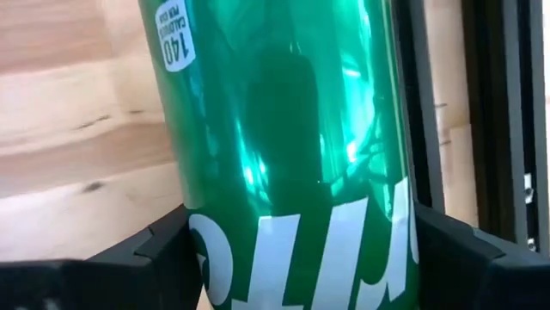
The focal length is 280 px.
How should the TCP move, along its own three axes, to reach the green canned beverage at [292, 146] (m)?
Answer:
0.008 m left, 0.036 m up and 0.038 m back in the gripper frame.
